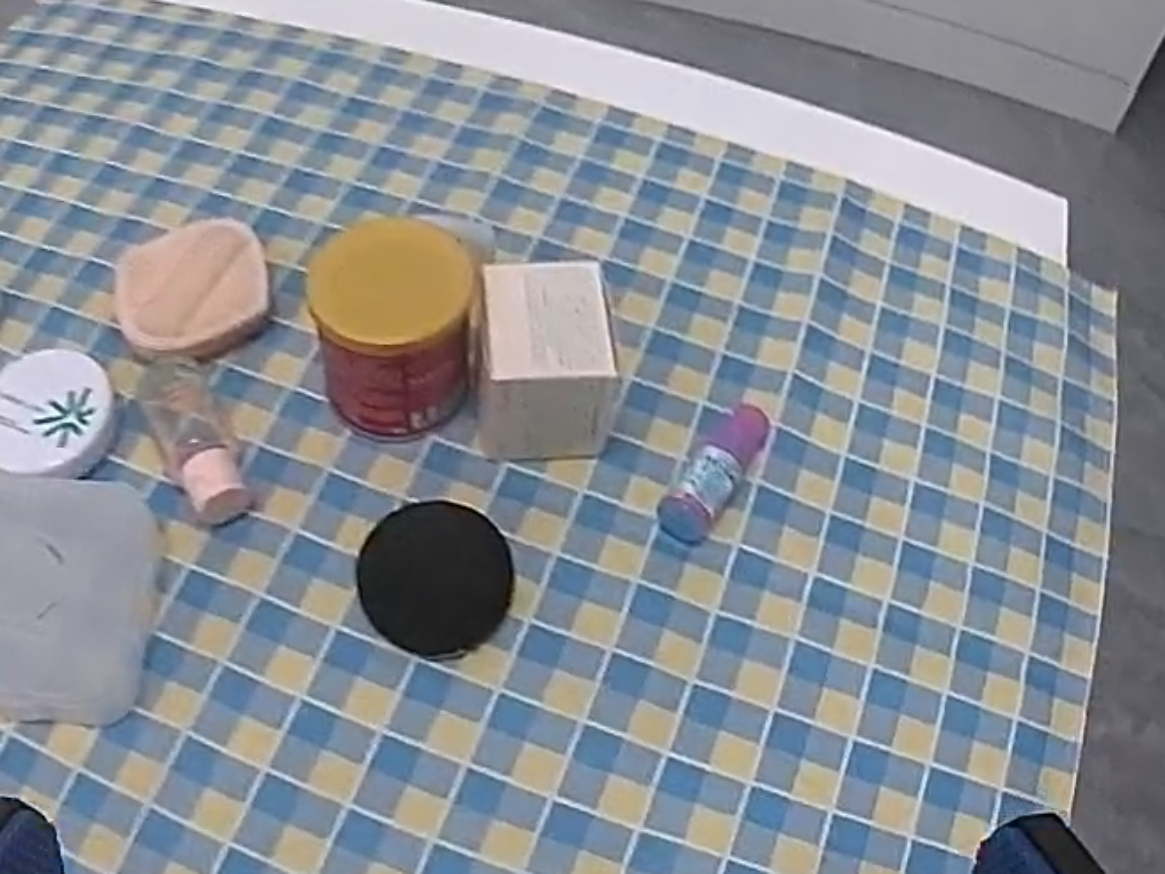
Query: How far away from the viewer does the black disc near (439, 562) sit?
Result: roughly 368 millimetres
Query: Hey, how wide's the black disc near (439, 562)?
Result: roughly 52 millimetres
